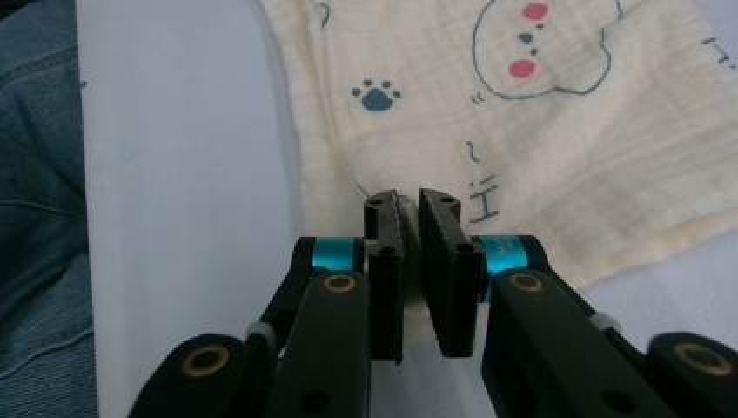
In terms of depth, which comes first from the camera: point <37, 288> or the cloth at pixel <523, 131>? cloth at pixel <523, 131>
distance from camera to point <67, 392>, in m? 0.171
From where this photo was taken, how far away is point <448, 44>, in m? 0.145
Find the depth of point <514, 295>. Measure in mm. 64
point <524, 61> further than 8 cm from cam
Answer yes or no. yes
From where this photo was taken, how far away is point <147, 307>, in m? 0.111
